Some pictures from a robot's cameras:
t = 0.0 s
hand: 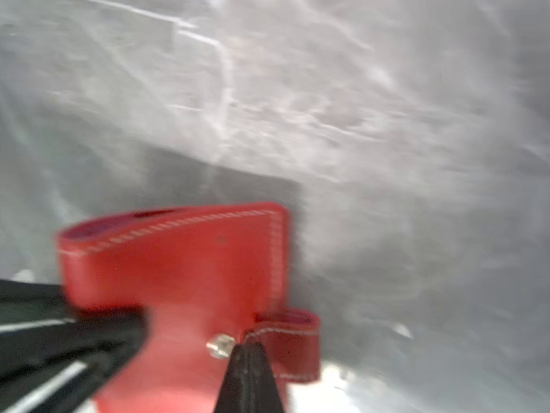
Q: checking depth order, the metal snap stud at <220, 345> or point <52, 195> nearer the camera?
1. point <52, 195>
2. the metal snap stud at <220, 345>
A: 2. the metal snap stud at <220, 345>
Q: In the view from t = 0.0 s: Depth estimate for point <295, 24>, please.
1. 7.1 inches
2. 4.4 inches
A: 2. 4.4 inches
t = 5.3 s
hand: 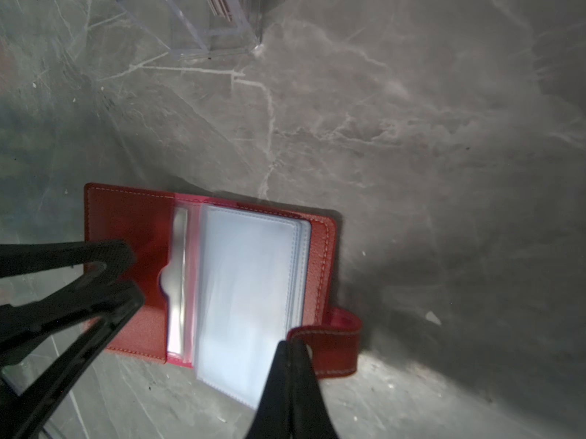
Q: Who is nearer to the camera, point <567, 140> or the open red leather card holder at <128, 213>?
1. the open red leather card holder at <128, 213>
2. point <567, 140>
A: 2. point <567, 140>
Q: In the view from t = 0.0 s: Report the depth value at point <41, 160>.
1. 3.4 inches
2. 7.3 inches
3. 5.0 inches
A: 3. 5.0 inches
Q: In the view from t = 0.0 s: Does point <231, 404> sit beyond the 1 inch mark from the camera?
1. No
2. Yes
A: 2. Yes
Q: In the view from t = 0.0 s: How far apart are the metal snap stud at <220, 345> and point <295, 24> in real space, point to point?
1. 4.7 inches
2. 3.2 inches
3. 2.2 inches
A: 1. 4.7 inches
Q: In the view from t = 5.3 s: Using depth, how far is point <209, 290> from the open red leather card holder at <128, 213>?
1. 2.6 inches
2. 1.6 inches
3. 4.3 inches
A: 1. 2.6 inches
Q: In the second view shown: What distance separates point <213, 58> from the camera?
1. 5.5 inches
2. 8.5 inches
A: 1. 5.5 inches
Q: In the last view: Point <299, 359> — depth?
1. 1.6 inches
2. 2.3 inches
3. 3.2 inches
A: 3. 3.2 inches
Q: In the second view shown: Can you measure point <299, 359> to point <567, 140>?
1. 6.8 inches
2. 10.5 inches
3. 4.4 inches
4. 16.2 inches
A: 3. 4.4 inches
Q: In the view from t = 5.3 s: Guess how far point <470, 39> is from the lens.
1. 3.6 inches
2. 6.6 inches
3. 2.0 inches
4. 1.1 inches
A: 1. 3.6 inches
